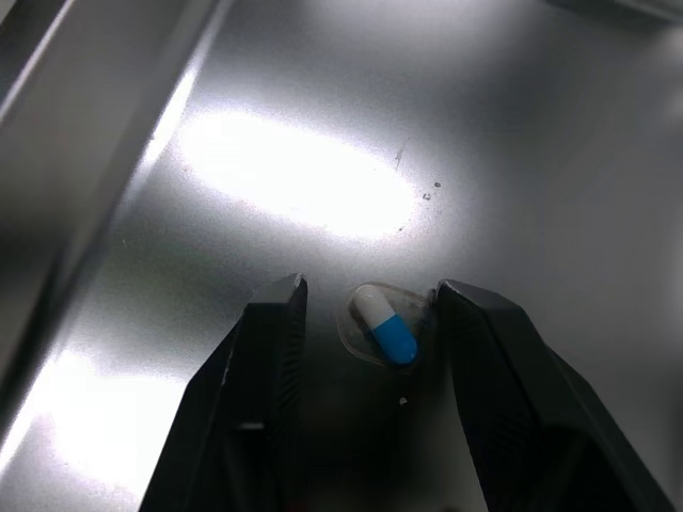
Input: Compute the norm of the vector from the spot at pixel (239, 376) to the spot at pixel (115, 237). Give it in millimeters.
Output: 59
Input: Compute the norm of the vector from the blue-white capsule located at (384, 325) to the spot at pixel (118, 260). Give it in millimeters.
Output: 66
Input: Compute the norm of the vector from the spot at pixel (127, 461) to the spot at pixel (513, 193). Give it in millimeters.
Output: 116
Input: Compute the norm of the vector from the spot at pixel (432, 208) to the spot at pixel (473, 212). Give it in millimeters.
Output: 11
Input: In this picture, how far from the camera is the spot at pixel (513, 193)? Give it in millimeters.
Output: 114
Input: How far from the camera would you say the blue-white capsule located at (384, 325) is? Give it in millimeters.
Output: 100
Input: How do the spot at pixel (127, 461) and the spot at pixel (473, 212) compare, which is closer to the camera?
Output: spot at pixel (127, 461)
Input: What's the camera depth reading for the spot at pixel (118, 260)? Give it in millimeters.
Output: 100
